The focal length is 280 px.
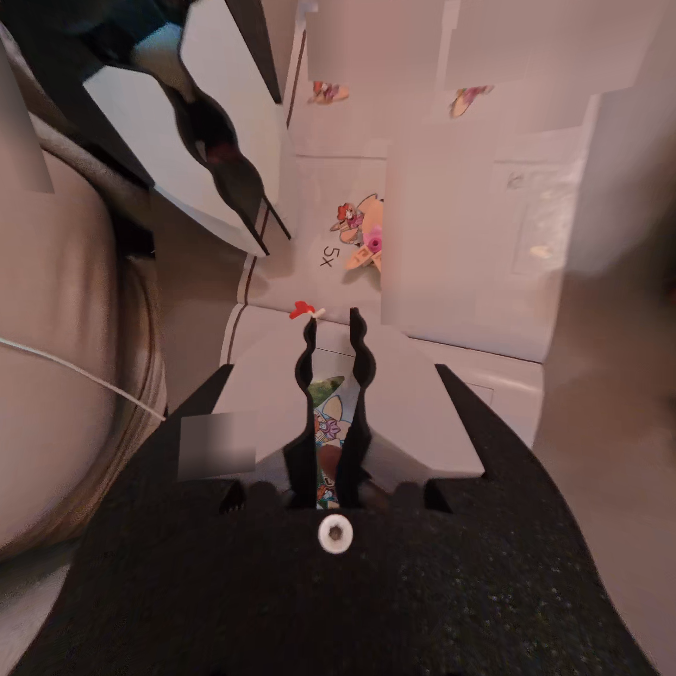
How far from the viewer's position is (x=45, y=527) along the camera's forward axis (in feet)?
0.61

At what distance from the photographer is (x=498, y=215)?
0.15m

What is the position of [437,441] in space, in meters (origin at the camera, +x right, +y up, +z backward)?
(0.024, -0.025, -0.070)

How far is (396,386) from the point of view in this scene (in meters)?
0.09

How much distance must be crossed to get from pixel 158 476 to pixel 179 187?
12.4cm

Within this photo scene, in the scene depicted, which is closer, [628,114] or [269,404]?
[269,404]

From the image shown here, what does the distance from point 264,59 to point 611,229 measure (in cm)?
17.5

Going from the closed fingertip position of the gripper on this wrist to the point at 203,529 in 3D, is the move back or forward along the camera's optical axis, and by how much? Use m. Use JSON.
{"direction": "back", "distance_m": 0.094}

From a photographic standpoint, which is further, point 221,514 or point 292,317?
point 292,317

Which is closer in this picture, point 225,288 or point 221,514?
point 221,514

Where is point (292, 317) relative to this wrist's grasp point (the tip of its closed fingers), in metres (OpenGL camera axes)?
(-0.026, 0.002, -0.028)

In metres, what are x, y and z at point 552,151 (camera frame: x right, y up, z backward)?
(0.110, 0.095, -0.145)

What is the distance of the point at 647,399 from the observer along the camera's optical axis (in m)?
0.13

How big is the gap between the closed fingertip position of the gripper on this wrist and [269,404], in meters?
0.07

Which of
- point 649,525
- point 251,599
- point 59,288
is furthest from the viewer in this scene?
point 59,288

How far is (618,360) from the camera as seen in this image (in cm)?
13.1

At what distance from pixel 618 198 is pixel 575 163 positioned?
0.03 meters

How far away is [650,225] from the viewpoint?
0.432ft

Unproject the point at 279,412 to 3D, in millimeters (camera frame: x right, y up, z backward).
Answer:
(-16, -20, -77)

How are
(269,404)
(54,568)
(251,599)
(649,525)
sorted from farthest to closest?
(54,568)
(649,525)
(269,404)
(251,599)

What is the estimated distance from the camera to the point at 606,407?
0.13 m

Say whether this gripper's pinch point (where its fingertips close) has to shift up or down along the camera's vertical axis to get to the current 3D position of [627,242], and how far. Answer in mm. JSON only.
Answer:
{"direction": "up", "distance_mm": 35}

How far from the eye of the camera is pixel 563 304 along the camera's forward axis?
13.9cm

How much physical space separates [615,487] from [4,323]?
300 millimetres

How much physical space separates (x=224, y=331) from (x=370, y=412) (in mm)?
142

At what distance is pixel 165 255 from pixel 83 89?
0.10 metres

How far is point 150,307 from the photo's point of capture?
0.757 feet
